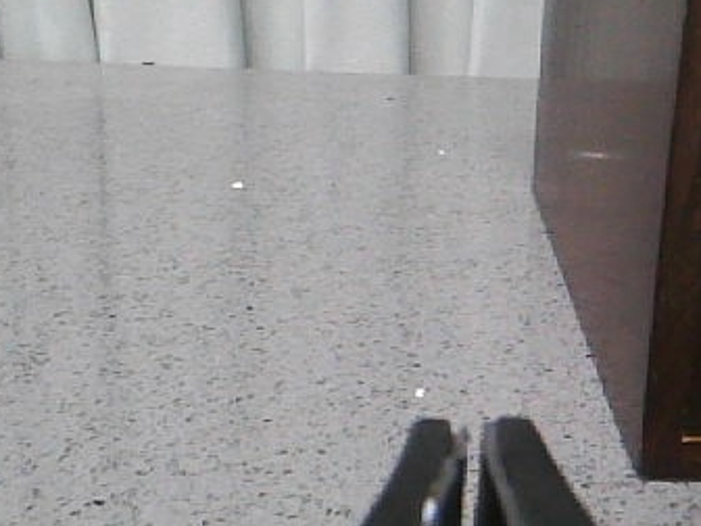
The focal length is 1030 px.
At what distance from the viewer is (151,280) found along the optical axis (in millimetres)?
423

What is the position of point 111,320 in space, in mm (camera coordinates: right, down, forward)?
(-86, 20, 391)

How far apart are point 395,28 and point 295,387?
436mm

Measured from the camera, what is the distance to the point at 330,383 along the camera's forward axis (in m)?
0.345

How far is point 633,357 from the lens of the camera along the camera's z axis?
291mm

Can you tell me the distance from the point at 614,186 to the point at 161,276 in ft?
0.634

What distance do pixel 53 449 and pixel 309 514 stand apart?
83mm

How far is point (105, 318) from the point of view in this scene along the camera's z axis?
1.289 feet

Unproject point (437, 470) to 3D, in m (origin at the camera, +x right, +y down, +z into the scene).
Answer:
(0.008, 0.020, 0.099)

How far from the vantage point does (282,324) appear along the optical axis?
1.262 ft

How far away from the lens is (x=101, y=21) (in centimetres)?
75.3

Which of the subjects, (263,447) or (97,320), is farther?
(97,320)

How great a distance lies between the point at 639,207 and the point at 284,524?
129 mm

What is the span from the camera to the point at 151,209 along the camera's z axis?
497mm

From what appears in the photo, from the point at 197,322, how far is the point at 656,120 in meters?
0.192

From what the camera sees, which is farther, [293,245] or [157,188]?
[157,188]

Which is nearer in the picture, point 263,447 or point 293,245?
point 263,447

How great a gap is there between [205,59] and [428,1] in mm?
167

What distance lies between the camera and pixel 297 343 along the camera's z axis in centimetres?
37.1

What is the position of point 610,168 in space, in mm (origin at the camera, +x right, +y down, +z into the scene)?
(84, -30, 324)

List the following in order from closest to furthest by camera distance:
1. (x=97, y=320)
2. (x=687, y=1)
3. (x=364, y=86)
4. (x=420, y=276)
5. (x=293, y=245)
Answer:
(x=687, y=1)
(x=97, y=320)
(x=420, y=276)
(x=293, y=245)
(x=364, y=86)

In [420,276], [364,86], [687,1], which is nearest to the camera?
[687,1]

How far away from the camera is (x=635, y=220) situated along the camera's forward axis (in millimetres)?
288
